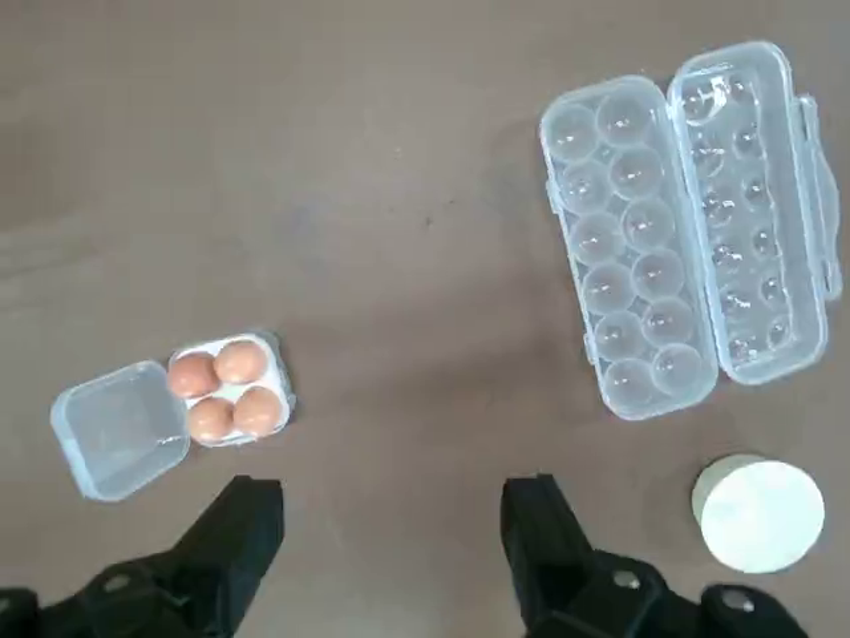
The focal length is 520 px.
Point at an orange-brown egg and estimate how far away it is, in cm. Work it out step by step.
Position in the image: (258, 408)
Edges: (250, 435), (265, 388)
Span in pixels = √((265 - 250)² + (435 - 388)²) = 49 px
Real span ≈ 4.5 cm
Depth = focal length × real span / span in pixels = 520 × 4.5 / 49 = 47.8 cm
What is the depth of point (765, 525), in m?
0.501
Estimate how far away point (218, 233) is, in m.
0.491
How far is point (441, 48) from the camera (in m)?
0.458
